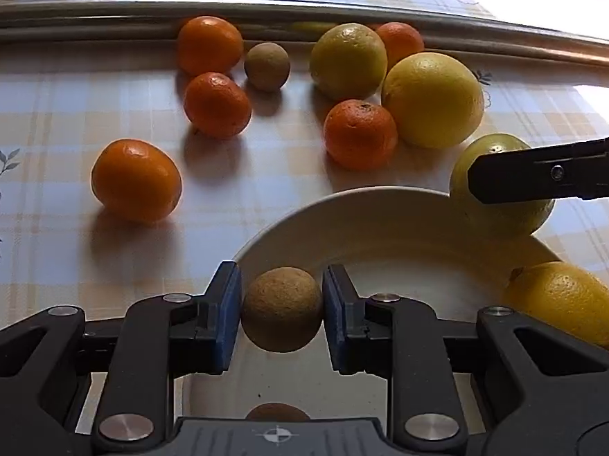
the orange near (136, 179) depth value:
208 mm
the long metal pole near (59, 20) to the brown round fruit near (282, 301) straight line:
233 mm
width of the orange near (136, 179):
39 mm
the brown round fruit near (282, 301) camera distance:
139 mm
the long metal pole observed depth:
287 mm
